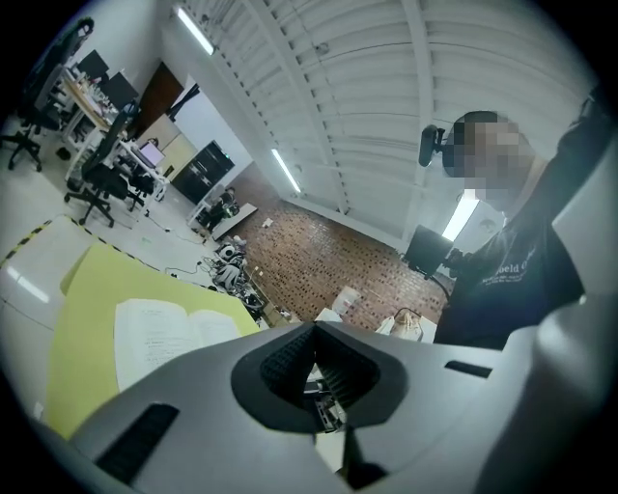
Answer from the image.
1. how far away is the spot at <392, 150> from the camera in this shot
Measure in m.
1.594 meters
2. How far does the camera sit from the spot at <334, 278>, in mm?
2832 millimeters
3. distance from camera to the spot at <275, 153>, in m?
2.631 meters
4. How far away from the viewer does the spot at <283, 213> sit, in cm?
435.1 centimeters
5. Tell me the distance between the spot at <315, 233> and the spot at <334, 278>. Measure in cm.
127.0 centimeters
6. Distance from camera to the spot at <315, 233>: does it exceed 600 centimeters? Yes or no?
No
